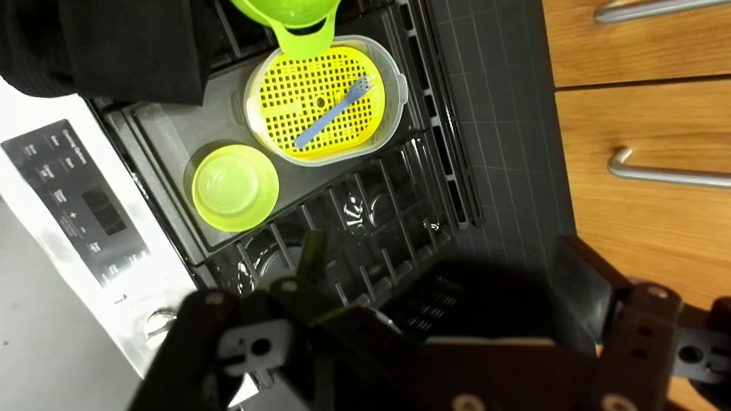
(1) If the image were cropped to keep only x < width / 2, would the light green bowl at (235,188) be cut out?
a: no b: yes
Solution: a
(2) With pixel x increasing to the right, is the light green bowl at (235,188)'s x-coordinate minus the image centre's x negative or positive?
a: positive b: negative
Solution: b
